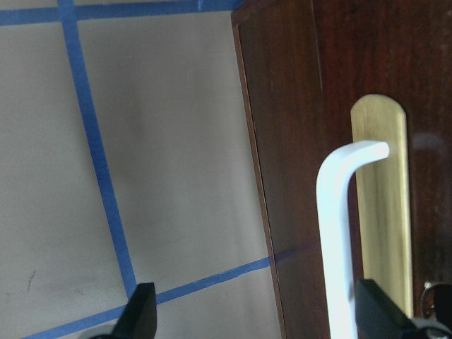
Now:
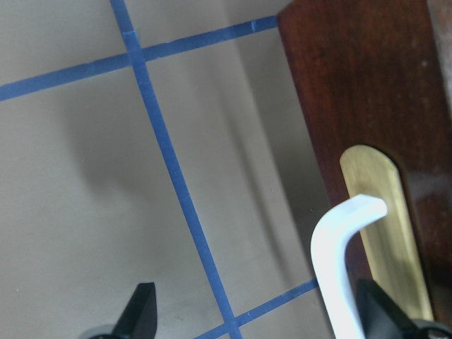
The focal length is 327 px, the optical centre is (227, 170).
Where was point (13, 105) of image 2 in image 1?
out of view
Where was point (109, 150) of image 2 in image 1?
[24, 106]
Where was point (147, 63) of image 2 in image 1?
[78, 22]
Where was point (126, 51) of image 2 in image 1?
[57, 5]
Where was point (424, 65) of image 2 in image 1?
moved
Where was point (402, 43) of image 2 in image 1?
moved
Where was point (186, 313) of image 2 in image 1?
[88, 288]
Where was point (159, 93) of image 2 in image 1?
[88, 56]
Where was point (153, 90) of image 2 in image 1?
[82, 52]
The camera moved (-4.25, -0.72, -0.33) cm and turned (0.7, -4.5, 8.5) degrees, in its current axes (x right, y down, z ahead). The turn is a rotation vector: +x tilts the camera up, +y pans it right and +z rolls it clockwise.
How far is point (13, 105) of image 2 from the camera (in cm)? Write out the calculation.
Match in image 1: out of view, so can't triangulate
Depth ≈ 22.8 cm
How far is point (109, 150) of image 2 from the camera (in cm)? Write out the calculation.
Match in image 1: (24, 106)
Lens distortion: small
Without the rotation = (24, 106) rotated by (-0.7, 4.5, -8.5) degrees = (52, 140)
Shift in x = 52 - 109 = -57 px
Pixels from centre = 52 - 227 = -175 px
Depth = (focal length × move right - pixels from centre × move ahead) / shift = (327 × (-4.25) - (-175) × (-0.33)) / (-57) = (-1389.75 - 57.75) / (-57) = -1447.5 / (-57) = 25.4 cm
